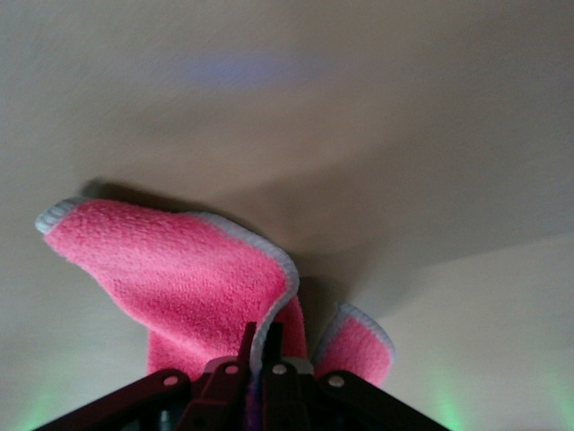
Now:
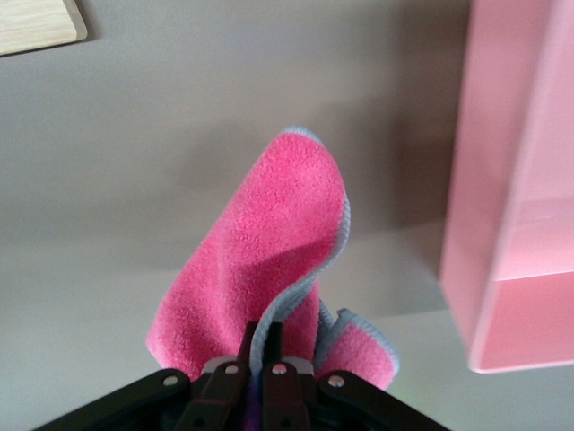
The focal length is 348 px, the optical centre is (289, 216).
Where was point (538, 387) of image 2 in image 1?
out of view
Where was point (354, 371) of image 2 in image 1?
moved
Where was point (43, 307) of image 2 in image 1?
[54, 373]
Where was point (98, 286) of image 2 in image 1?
[106, 351]
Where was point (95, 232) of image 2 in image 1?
[53, 293]
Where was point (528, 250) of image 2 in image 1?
out of view
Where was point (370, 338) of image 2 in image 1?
moved
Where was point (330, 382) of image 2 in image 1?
on the gripper
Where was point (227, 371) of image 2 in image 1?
on the gripper
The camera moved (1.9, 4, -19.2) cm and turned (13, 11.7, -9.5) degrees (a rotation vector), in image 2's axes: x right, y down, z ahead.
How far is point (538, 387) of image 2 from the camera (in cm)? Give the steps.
Match in image 1: out of view, so can't triangulate
Depth: about 52.1 cm
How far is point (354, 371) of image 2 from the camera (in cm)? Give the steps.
Match in image 1: it moved, so can't triangulate
Depth: about 15.5 cm
